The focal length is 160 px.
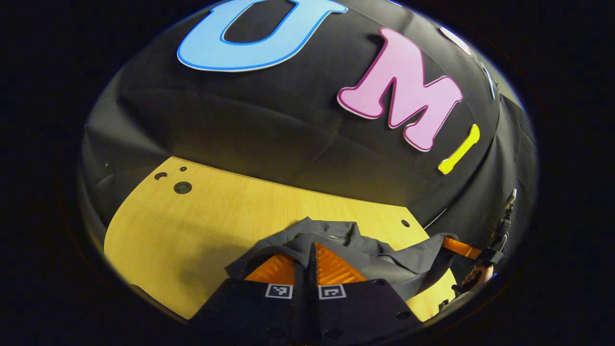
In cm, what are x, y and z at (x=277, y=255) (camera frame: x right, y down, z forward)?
(-2.4, 7.1, 10.6)

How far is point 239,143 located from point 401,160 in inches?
18.39

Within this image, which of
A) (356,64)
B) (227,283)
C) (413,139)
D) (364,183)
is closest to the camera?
(227,283)

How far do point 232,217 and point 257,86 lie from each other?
1.085 feet

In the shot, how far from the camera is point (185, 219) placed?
25.1 centimetres

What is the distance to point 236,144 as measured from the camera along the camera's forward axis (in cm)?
35.6

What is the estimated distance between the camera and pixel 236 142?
13.82 inches

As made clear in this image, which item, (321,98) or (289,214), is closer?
(321,98)

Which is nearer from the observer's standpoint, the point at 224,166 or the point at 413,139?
the point at 413,139

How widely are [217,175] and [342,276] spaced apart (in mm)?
458

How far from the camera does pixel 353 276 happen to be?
7.9 centimetres

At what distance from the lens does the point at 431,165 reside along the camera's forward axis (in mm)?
440

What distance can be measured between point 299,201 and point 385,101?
15.32 inches

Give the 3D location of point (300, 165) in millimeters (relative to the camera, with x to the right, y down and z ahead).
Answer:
(-21, -37, 425)

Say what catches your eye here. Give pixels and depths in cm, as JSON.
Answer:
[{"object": "wooden table", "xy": [192, 226], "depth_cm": 24.9}]

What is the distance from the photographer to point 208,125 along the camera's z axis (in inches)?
11.67

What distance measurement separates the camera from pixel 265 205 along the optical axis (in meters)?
0.40

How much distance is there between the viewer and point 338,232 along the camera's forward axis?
0.39 meters
